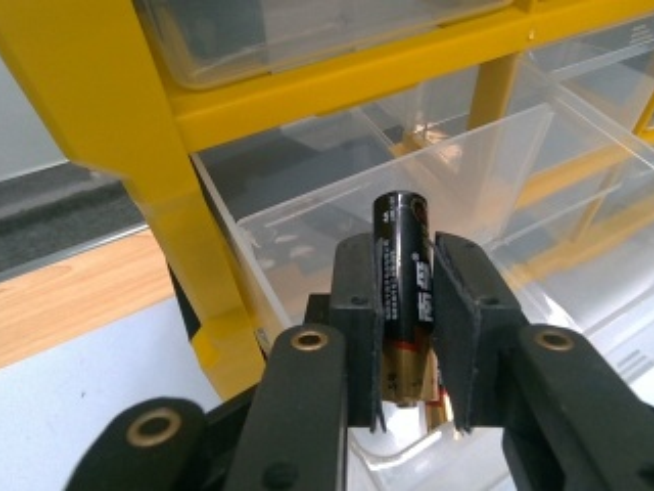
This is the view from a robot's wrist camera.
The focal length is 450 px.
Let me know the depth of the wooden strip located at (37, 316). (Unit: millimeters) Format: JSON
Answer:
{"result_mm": 353}
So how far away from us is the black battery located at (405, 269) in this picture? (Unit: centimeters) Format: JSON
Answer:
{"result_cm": 9.8}
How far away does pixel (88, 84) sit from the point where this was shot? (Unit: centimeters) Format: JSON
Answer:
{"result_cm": 9.3}
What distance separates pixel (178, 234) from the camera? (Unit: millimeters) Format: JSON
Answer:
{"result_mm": 132}
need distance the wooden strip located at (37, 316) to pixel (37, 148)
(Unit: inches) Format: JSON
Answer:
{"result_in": 42.5}
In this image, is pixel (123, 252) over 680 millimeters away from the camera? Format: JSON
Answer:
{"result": false}
